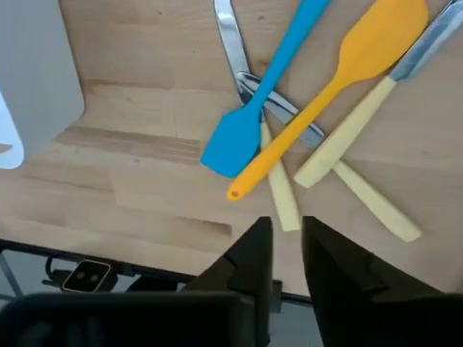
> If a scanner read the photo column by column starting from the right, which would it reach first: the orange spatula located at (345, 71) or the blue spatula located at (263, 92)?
The orange spatula
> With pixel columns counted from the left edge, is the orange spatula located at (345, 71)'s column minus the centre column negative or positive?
Positive
